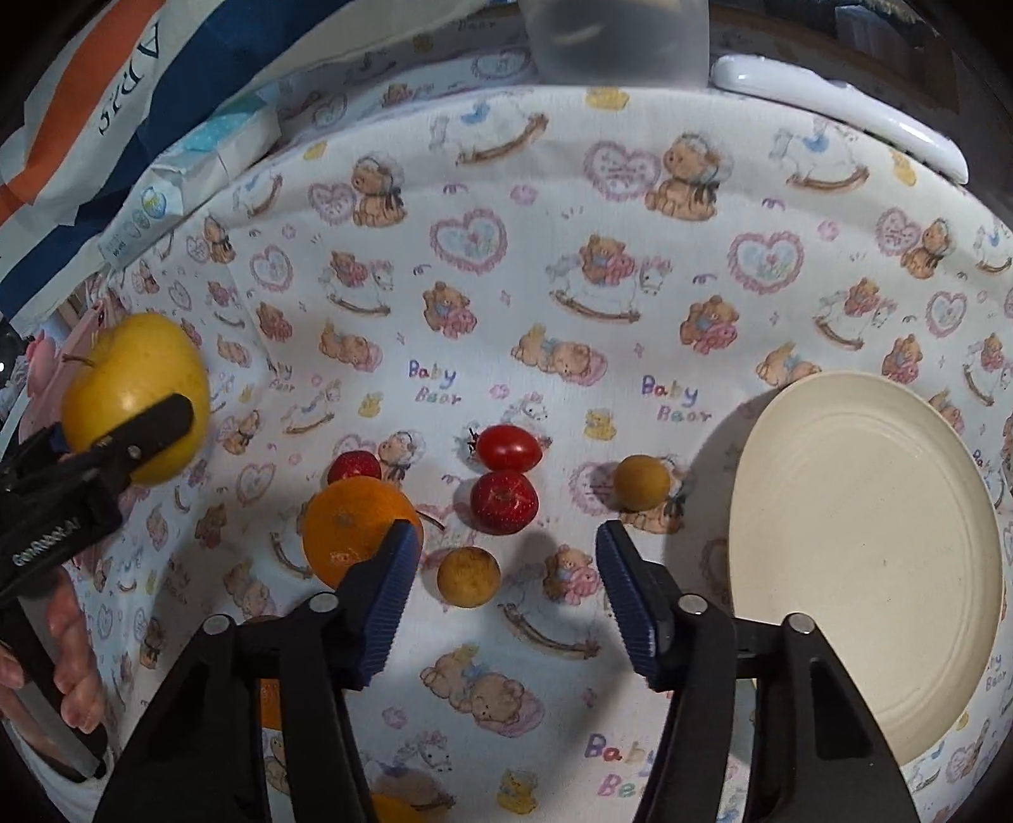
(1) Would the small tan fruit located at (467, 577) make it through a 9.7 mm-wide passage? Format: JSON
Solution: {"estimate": false}
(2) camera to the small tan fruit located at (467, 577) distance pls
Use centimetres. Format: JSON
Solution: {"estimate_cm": 13.3}
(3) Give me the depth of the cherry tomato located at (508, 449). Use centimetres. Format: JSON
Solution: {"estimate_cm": 16.6}
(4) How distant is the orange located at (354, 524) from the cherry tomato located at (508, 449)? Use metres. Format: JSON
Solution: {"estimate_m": 0.071}
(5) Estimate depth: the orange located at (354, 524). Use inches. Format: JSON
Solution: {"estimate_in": 5.2}
